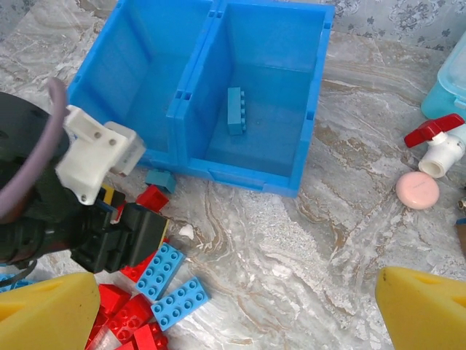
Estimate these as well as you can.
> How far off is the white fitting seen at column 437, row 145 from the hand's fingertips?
37.9 cm
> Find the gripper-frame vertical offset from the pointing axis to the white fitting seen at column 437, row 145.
4.7 cm down
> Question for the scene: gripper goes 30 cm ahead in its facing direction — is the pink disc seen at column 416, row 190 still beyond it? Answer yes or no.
no
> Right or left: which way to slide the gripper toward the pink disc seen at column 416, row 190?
right
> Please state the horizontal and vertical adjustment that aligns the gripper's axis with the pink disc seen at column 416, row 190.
22.9 cm right, 9.6 cm down
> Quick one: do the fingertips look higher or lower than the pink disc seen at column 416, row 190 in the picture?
lower
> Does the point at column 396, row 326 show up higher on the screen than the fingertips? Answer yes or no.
no
